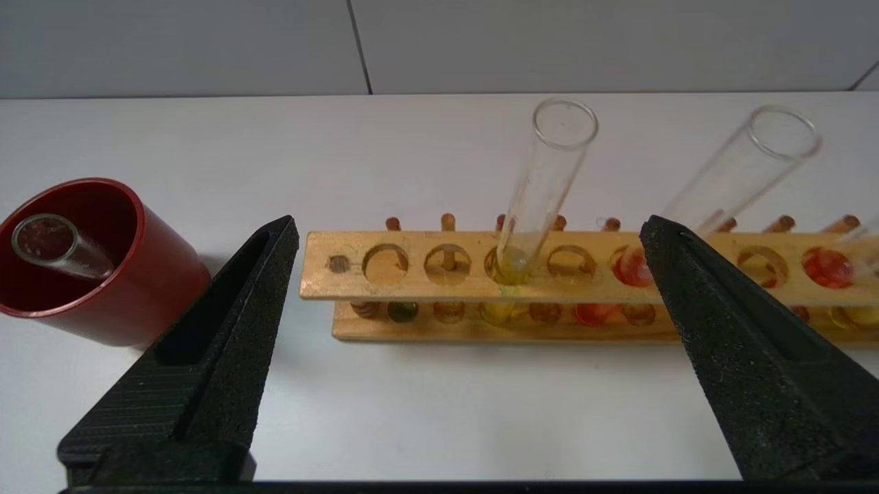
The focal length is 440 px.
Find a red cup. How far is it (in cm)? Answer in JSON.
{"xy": [120, 313], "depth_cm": 23.6}
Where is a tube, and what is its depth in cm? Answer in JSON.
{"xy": [563, 119], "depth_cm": 12.6}
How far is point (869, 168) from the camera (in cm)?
33.7
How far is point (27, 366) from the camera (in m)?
0.294
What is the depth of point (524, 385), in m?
0.274
